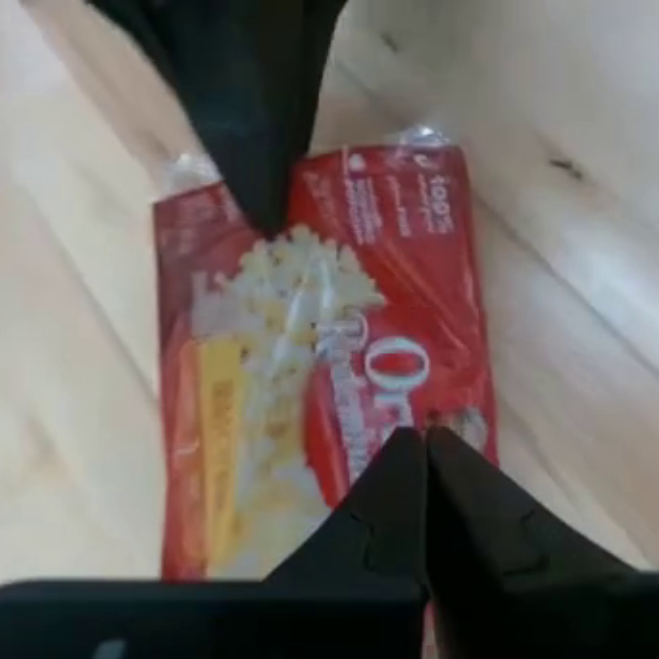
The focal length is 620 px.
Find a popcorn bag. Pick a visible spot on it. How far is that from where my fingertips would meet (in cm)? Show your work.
Where the fingertips would meet: at (412, 453), depth ≈ 10.9 cm
Popcorn bag: at (325, 325), depth ≈ 16.2 cm
Forward = object depth − fingertip depth = 16.2 − 10.9 = 5.3 cm
Right of the fingertips ≈ -1.8 cm
Down from the fingertips ≈ -2.4 cm
Distance = √(forward² + right² + down²) = √(5.3² + (-1.8)² + (-2.4)²) = 6.1 cm
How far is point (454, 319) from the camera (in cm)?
15.9
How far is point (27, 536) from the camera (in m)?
0.212
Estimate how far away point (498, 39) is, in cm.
19.3
